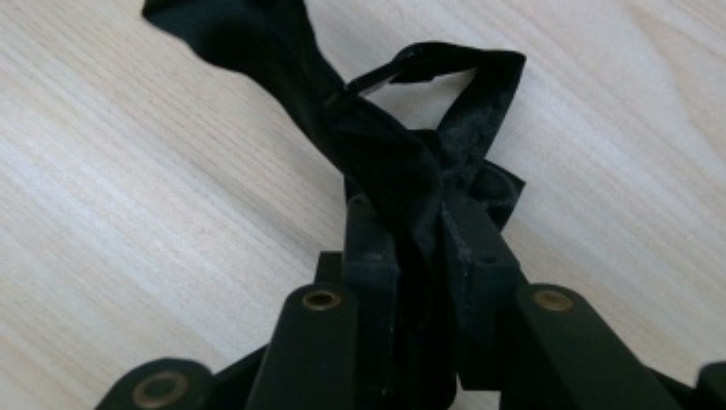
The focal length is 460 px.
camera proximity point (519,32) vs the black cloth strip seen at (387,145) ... the black cloth strip seen at (387,145)
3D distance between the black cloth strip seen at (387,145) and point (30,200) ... 109 mm
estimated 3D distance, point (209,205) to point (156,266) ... 23 mm
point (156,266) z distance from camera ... 131 mm
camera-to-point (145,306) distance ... 131 mm
